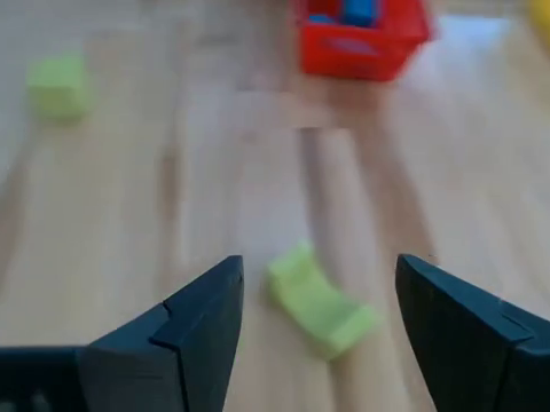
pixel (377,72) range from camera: 326 mm
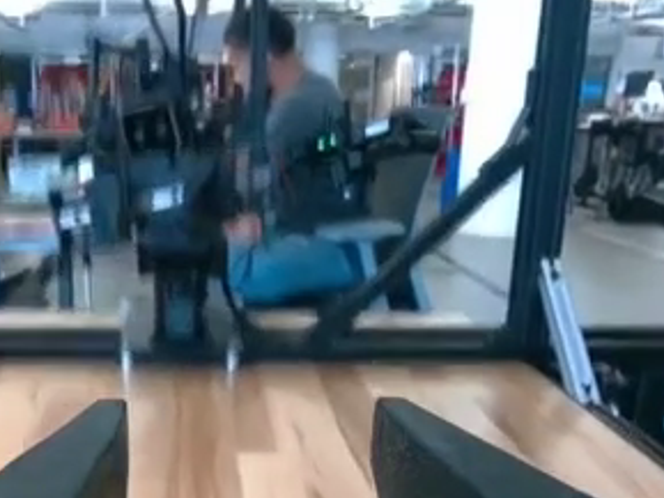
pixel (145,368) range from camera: 727 mm
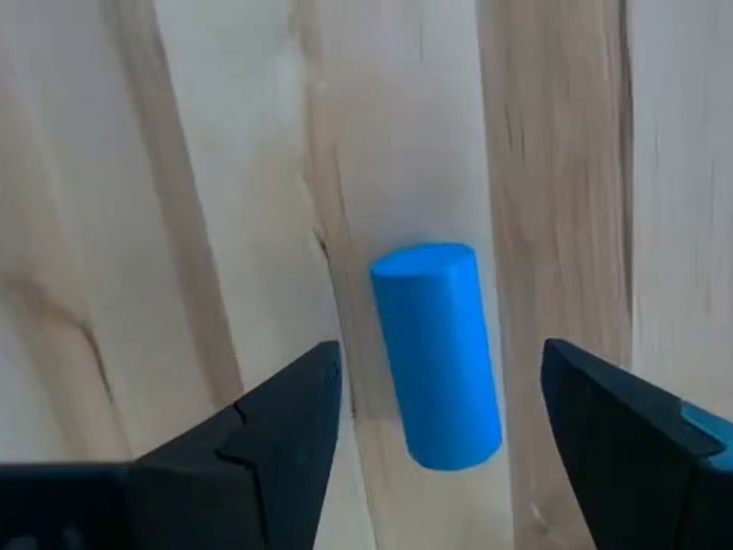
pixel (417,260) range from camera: 141 mm
